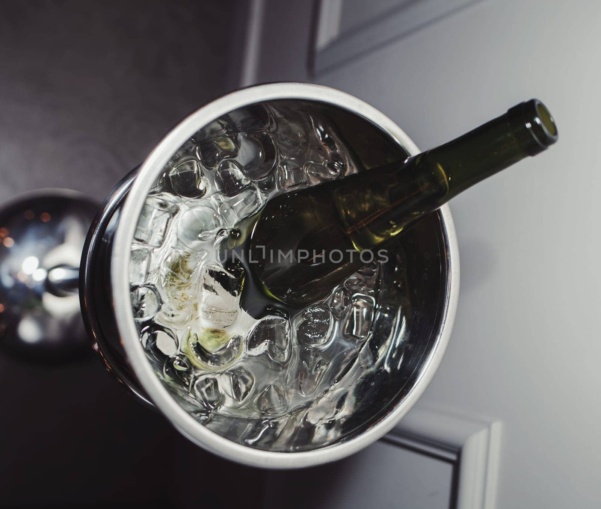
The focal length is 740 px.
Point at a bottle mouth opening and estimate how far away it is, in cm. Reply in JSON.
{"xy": [546, 121], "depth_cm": 35.6}
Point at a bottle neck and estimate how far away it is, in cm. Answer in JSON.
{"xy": [492, 147], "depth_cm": 36.9}
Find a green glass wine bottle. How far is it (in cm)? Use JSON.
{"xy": [382, 205], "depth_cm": 42.4}
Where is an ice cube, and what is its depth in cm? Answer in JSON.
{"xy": [221, 294], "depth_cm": 45.5}
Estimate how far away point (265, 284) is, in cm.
47.2
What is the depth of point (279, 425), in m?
0.428
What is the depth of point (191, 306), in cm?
44.2
